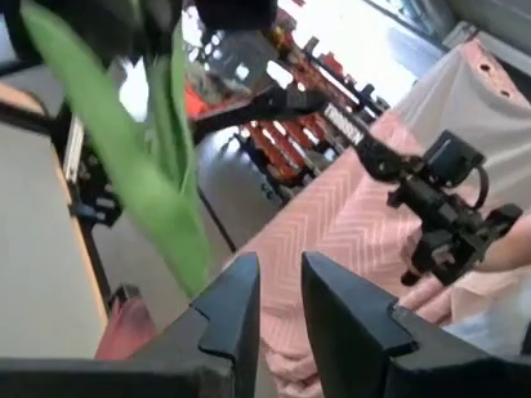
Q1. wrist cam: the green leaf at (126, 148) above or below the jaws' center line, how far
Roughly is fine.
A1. Up by 1 inch.

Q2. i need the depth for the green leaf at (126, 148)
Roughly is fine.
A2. 5 inches.

